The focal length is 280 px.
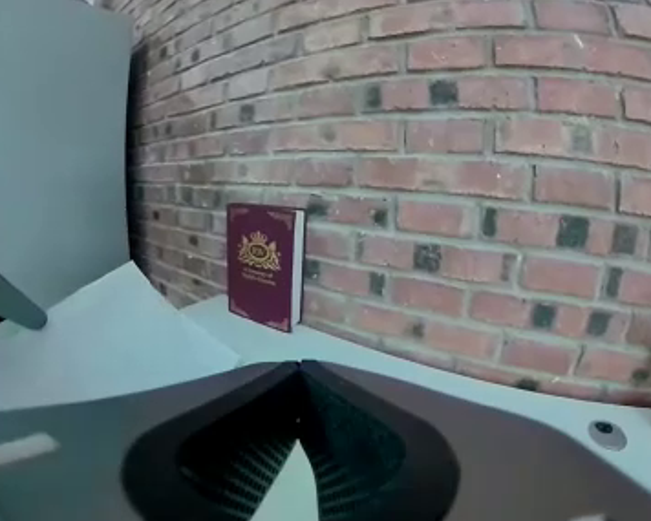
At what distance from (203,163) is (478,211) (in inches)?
21.45

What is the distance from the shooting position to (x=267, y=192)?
49.4 centimetres

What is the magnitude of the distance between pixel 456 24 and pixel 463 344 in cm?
45.4

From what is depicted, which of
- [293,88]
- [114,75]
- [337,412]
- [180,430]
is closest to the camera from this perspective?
[180,430]

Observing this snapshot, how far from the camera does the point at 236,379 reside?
3.67 inches

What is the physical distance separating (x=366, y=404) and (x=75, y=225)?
0.80 meters

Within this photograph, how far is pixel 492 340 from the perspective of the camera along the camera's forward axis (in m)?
0.37

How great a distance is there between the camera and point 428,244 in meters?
0.38

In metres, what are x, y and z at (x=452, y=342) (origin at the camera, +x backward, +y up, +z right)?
(-0.397, -0.125, 0.190)

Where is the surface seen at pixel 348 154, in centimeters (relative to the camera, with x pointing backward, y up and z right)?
(-40.8, 16.3, 3.7)

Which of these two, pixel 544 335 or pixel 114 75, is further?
pixel 114 75

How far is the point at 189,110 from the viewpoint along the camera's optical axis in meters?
0.55

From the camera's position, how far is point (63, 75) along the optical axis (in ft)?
1.31

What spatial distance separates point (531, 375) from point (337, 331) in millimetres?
314

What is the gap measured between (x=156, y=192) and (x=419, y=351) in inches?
29.37

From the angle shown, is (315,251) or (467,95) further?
(315,251)

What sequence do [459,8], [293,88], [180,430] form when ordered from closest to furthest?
[180,430] < [459,8] < [293,88]

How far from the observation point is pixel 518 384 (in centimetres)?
35.9

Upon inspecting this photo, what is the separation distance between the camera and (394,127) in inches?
14.31

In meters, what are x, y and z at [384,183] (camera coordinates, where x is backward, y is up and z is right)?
(-0.391, 0.111, 0.088)

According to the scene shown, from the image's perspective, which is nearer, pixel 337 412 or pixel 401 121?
pixel 337 412

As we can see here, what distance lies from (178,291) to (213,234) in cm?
24.8

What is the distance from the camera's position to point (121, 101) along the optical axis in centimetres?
55.7
